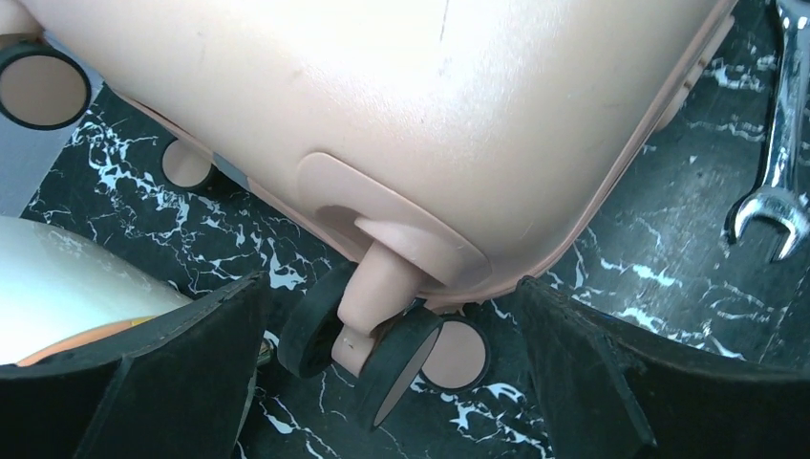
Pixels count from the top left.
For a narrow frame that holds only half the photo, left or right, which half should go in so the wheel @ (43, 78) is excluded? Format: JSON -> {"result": "right"}
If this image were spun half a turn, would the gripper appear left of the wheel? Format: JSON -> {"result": "yes"}
